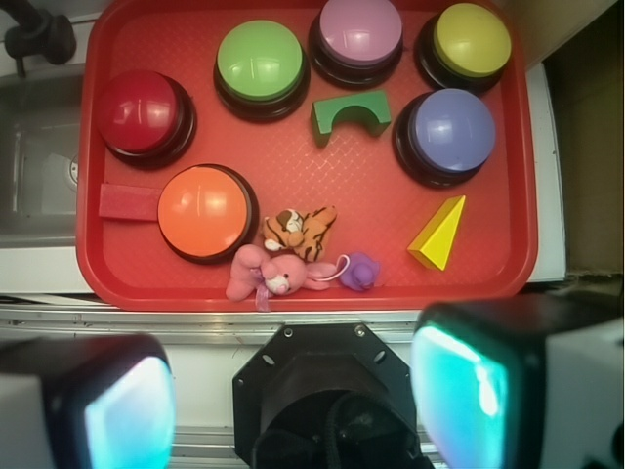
Question: Estimate depth: the small bright yellow wedge block at (439,235). In cm, please. Round it. Return JSON.
Answer: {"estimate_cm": 26}

Question: Estimate depth: the red tray at (375,191). In cm, please. Round it. Return JSON.
Answer: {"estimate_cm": 29}

Question: Estimate depth: the yellow button at (472,39). In cm, please. Round it. Return JSON.
Answer: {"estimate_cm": 26}

Question: Estimate depth: the point at (186,103). In cm, please. Round it. Return JSON.
Answer: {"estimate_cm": 27}

